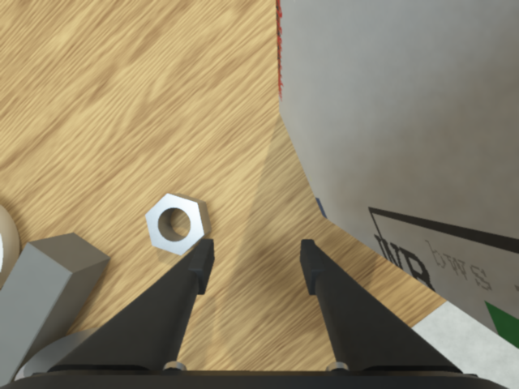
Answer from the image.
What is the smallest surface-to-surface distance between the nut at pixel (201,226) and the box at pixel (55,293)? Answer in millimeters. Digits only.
48
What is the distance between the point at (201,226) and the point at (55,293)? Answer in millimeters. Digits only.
104
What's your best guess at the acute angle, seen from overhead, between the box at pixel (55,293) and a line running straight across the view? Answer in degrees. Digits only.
58
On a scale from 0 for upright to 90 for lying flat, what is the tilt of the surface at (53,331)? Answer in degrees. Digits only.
0
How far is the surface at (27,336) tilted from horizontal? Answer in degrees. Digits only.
0
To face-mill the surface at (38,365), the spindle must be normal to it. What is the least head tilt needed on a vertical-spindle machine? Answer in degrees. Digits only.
90
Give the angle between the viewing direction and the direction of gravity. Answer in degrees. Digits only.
5
